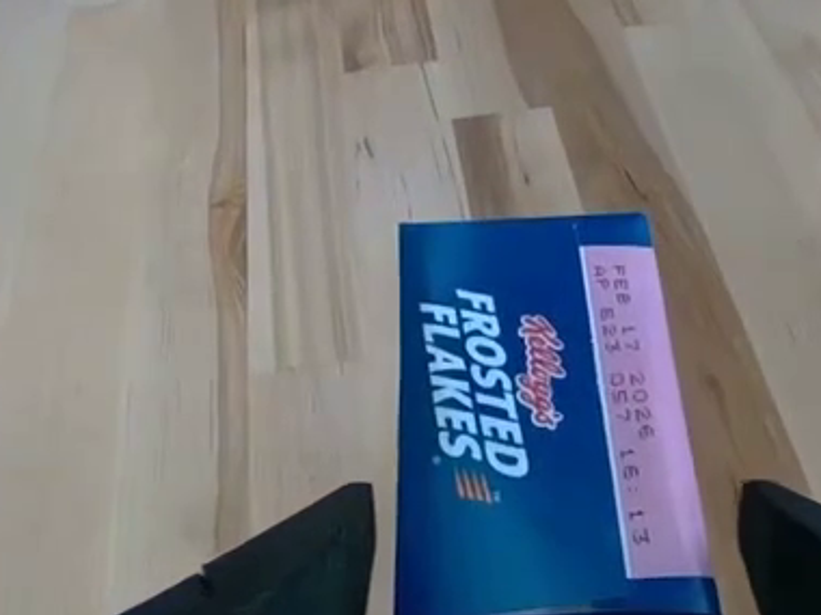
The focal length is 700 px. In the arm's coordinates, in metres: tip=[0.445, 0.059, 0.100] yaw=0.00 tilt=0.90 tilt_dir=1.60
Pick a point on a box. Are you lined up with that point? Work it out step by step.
Box: pixel (556, 590)
Spot straight below the gripper: (567, 506)
Error right in the picture ~ -0.003 m
Error up in the picture ~ -0.017 m
Picture right, in the arm's axes = (cos(yaw), sin(yaw)) = (cos(0.00), sin(0.00)) = (1.000, 0.000)
Picture up, in the arm's axes = (-sin(yaw), cos(yaw)) = (0.000, 1.000)
Move = error right * picture right + error up * picture up = -0.003 * (1.000, 0.000) + (-0.017) * (0.000, 1.000) = (-0.003, -0.017) m
Goal = tip + move = (0.445, 0.059) + (-0.003, -0.017) = (0.442, 0.042) m
Length of the move = sqrt((-0.003)**2 + (-0.017)**2) = 0.017 m
Lined up (within 0.02 m)? 0.017 < 0.02, so yes
